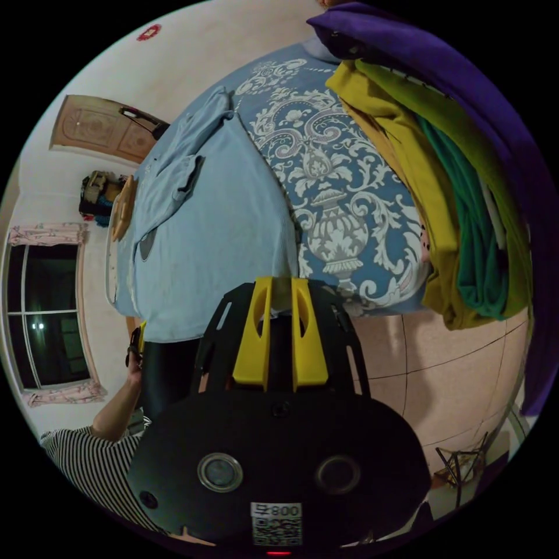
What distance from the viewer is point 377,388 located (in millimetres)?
657

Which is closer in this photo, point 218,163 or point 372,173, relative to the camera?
point 372,173

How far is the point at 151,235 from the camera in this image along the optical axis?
489 mm

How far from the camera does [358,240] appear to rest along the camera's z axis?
184 mm

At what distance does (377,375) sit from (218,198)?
95.4 cm

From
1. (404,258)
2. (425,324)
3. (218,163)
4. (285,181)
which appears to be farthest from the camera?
(425,324)

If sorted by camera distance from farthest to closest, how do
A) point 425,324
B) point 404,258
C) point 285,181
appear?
point 425,324, point 285,181, point 404,258

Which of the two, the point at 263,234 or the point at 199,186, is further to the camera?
the point at 199,186

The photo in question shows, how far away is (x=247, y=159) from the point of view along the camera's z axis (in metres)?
0.254

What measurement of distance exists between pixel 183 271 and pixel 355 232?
1.215 ft

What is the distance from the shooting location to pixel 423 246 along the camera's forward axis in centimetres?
14.4

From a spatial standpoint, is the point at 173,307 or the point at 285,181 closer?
the point at 285,181

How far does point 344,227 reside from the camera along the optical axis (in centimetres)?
19.3

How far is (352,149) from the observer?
178 mm

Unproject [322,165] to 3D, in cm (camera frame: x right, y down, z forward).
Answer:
(6.2, -17.8, 20.0)

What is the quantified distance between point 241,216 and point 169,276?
28.8cm

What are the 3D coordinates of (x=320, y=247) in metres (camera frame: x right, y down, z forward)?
(0.052, -0.051, 0.209)

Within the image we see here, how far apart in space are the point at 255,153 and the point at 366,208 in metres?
0.233

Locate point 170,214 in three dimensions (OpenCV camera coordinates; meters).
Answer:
(-0.323, -0.208, 0.387)

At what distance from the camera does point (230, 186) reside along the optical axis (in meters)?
0.277

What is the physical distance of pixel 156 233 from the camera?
0.460 m

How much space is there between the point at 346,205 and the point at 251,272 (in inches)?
6.59

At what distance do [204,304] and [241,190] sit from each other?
23.1 centimetres
